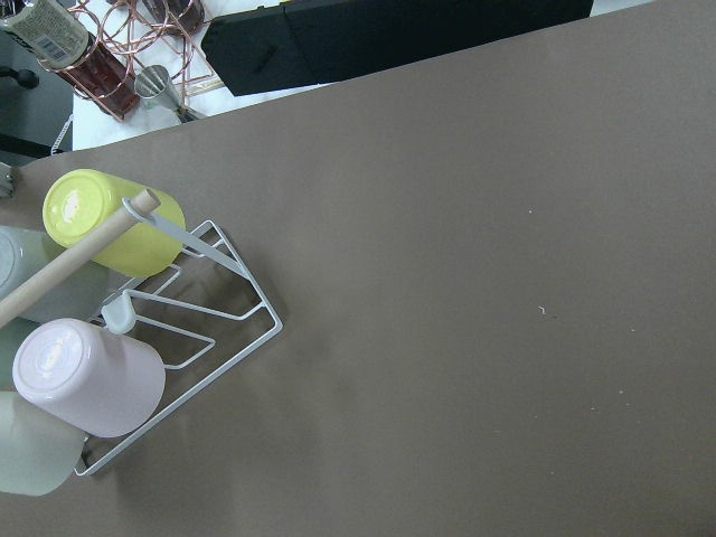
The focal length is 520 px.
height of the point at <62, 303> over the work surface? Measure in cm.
10.8 centimetres
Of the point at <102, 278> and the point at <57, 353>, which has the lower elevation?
the point at <102, 278>
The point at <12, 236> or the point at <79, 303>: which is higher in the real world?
the point at <12, 236>
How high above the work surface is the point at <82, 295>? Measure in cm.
9.7 centimetres
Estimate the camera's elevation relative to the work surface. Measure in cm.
44.5 centimetres
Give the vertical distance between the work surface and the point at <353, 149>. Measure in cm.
0.0 centimetres
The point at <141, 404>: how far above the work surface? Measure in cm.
9.8 centimetres
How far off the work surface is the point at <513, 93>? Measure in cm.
0.0 centimetres
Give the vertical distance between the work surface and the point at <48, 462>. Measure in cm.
10.9 centimetres
